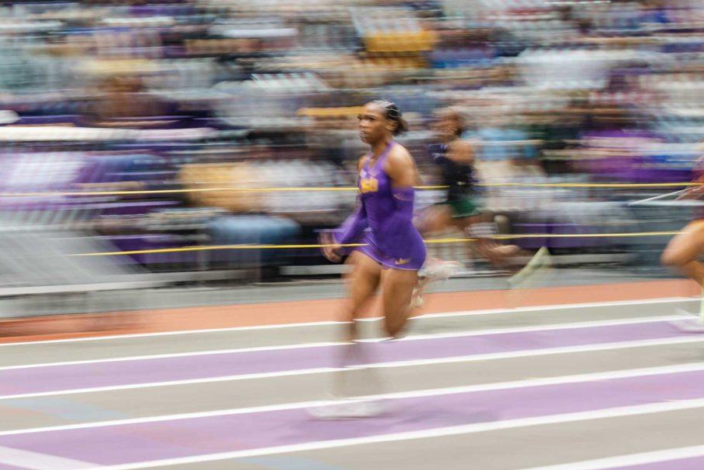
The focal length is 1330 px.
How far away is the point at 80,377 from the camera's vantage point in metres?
9.38

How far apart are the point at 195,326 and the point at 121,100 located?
416 cm

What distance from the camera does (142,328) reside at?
38.7 ft

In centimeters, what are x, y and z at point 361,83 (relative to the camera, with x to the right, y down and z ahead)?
(12, -194, 1703)

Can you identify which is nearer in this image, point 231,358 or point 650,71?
point 231,358

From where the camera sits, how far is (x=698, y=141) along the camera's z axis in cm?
1753

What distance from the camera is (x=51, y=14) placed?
16.6m

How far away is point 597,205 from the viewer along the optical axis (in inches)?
633

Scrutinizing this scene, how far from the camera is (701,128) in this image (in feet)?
58.1

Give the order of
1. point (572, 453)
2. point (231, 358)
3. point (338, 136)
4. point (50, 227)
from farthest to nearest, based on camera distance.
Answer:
1. point (338, 136)
2. point (50, 227)
3. point (231, 358)
4. point (572, 453)

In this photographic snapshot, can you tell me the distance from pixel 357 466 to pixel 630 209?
9990 millimetres

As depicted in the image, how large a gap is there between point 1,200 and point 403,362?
4465 millimetres

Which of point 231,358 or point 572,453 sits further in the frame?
point 231,358

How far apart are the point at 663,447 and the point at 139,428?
2937mm

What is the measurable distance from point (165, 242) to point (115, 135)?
4.23 feet

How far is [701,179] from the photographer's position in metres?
11.1

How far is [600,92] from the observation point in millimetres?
17415

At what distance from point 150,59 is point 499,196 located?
14.7 ft

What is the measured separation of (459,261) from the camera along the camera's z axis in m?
15.6

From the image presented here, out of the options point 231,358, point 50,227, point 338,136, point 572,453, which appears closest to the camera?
point 572,453

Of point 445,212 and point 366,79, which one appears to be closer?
point 445,212

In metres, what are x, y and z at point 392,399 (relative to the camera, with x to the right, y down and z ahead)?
(0.25, 1.04, 8.46)

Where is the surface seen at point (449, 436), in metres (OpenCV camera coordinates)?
(0.54, 1.12, 7.39)
